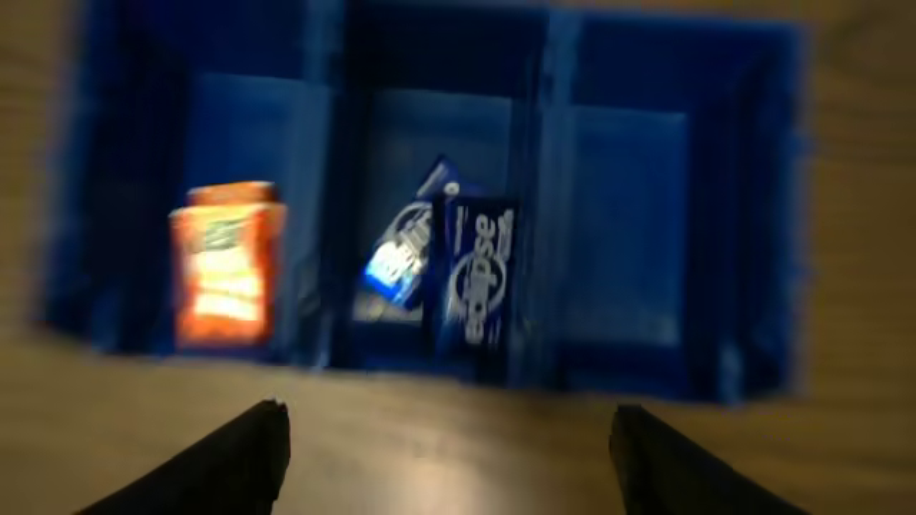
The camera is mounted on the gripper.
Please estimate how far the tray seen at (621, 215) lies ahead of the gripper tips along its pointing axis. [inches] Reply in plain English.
The remaining forward travel before the fingers are even with the tray seen at (621, 215) is 6.9 inches.
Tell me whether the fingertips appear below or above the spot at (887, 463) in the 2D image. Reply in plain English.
In the 2D image, the fingertips are above the spot at (887, 463).
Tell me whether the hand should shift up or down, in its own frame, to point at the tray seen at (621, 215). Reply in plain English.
In the tool frame, the vertical direction toward the tray seen at (621, 215) is down.
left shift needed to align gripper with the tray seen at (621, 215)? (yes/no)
no
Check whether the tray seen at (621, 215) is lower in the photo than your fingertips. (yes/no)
No.
